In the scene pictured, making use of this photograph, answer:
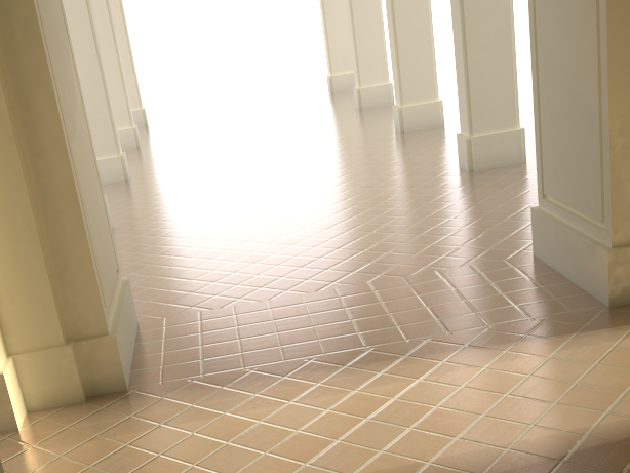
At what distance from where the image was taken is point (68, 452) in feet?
17.8

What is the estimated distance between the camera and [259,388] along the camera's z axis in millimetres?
6014

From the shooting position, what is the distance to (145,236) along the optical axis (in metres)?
10.8

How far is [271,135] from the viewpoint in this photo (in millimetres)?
17407

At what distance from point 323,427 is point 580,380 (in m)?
1.58

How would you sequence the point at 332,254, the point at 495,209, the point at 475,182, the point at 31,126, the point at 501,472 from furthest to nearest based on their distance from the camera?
the point at 475,182
the point at 495,209
the point at 332,254
the point at 31,126
the point at 501,472

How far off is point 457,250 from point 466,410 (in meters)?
3.31

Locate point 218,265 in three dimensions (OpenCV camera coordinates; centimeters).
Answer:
(-99, 29, 914)

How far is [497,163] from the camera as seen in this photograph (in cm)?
1172

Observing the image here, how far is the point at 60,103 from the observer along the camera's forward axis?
596 cm

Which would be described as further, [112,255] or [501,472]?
[112,255]

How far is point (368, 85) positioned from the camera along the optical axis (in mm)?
19021

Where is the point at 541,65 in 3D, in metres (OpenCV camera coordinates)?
(1.76, -1.33, 7.41)

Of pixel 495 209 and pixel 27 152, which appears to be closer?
pixel 27 152

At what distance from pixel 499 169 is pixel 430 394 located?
644cm

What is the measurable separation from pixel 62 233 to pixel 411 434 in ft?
8.84

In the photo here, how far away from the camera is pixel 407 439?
5063mm

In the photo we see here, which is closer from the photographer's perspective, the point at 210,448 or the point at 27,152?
the point at 210,448

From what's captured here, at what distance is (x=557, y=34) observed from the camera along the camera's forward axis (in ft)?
23.0

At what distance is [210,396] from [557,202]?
11.0ft

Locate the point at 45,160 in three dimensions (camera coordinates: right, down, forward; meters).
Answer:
(-1.77, -0.50, 5.88)

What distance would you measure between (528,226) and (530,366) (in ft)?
10.9

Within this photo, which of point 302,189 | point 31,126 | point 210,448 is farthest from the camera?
point 302,189
